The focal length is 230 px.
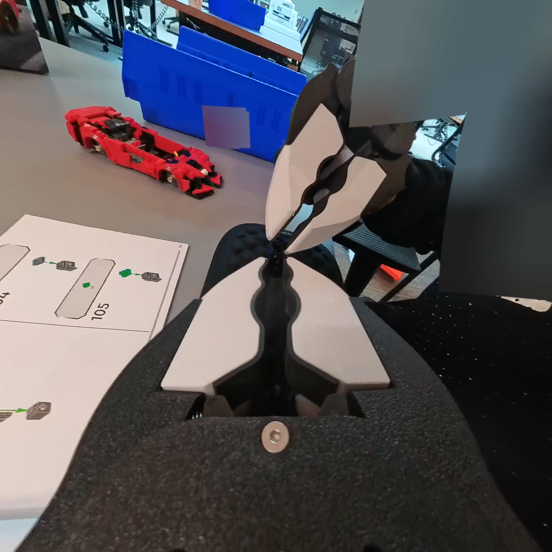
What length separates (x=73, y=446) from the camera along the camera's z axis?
4.45 inches

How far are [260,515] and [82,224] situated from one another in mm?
246

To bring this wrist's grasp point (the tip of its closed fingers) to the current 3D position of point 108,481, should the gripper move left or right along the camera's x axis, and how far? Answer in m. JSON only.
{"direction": "left", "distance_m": 0.032}

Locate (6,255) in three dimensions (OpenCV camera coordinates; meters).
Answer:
(-0.192, -0.015, 0.165)

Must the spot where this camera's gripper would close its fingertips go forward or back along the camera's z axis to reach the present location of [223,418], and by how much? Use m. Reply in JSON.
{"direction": "back", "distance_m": 0.091}

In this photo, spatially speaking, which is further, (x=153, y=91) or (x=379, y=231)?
(x=153, y=91)

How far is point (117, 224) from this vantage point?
8.38 inches

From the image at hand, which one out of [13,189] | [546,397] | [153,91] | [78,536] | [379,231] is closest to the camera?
[78,536]

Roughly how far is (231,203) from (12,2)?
16.10 inches

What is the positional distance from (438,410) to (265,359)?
10.8cm

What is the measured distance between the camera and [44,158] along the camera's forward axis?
0.243 metres

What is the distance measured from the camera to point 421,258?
3.572 feet

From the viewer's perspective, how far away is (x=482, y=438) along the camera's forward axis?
138mm

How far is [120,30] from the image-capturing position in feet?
9.444

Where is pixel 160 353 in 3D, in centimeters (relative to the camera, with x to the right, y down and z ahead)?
(-3.6, 2.4, 7.3)

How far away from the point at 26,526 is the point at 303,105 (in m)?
0.235

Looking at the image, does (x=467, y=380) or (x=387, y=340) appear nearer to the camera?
(x=387, y=340)

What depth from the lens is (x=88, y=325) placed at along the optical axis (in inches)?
5.94

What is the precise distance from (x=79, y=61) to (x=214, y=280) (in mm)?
602

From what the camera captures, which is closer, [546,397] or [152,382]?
[152,382]

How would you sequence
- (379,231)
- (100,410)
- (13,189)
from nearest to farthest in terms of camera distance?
1. (100,410)
2. (13,189)
3. (379,231)

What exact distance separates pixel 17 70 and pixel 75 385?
515mm

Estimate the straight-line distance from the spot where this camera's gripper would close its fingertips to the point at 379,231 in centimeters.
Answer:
21.6

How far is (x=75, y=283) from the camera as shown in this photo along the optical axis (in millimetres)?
166

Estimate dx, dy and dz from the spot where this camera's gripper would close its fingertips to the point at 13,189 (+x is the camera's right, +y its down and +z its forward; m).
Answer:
(-0.231, -0.067, 0.060)

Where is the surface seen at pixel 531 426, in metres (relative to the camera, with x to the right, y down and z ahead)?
(0.140, 0.082, 0.127)

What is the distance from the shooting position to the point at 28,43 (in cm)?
34.0
